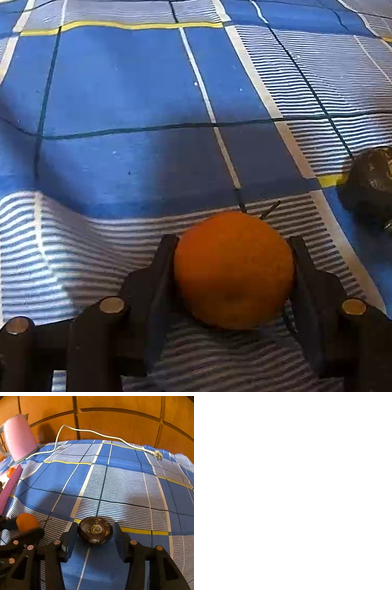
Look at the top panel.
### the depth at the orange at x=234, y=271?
~9.2 cm

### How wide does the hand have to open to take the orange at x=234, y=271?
~3.8 cm

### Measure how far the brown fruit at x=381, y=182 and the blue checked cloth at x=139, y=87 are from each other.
~14.5 cm

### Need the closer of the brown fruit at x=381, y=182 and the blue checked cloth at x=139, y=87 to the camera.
the brown fruit

